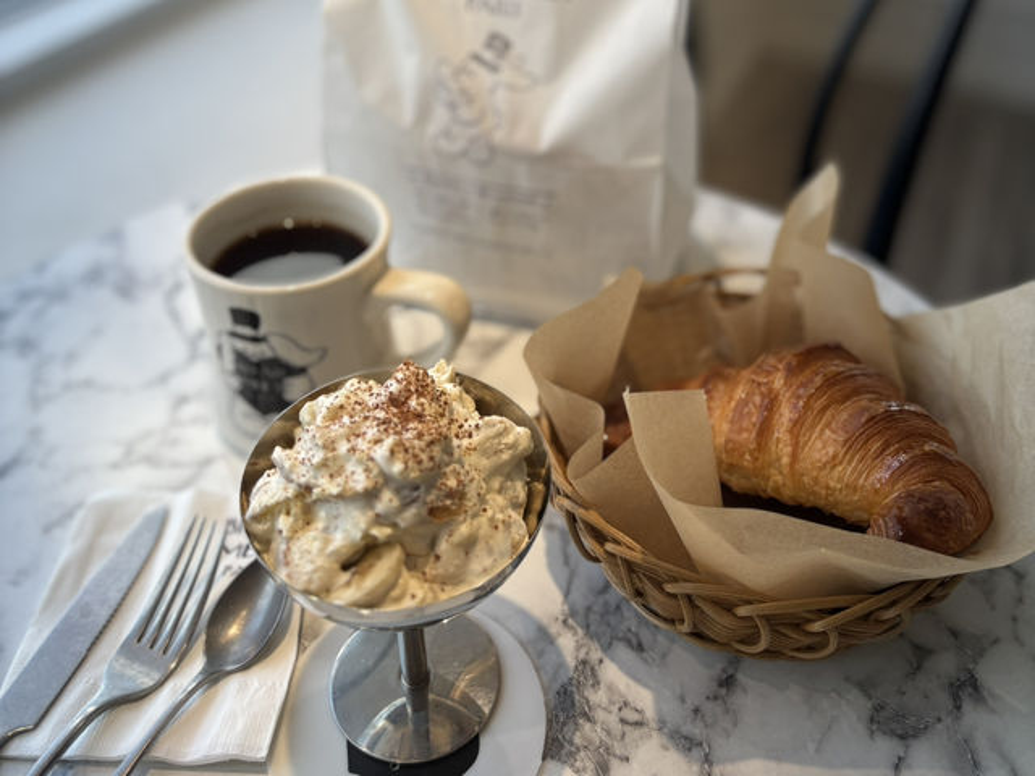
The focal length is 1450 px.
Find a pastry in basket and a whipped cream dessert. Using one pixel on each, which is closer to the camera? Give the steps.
Pastry in basket: at (838, 445), depth ≈ 56.1 cm
Whipped cream dessert: at (393, 493), depth ≈ 46.5 cm
Depths: 46.5 < 56.1
Closer: whipped cream dessert
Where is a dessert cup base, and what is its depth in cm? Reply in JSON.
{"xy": [418, 707], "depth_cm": 53.0}
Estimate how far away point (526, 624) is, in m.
0.568
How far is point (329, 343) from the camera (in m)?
0.602
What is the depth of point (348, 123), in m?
0.673
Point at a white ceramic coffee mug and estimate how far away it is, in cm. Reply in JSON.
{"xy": [303, 304], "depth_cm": 58.4}
